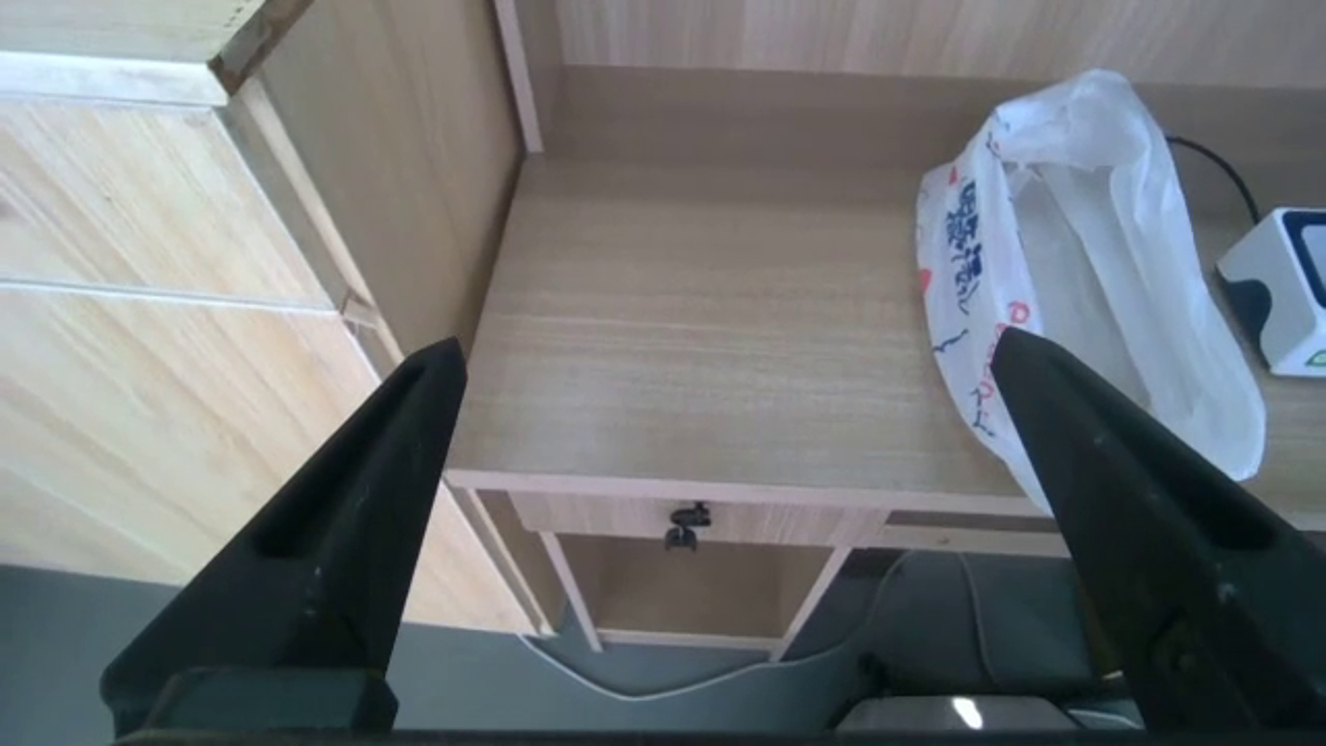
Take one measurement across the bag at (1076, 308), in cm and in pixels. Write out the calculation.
Real size ~ 17.7 cm
Opposite edges: (939, 360), (1199, 263)
Size in pixels = sqrt((1199 - 939)**2 + (360 - 263)**2) = 278 px
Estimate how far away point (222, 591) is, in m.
0.077
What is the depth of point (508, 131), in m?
0.602
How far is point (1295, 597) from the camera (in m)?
0.074
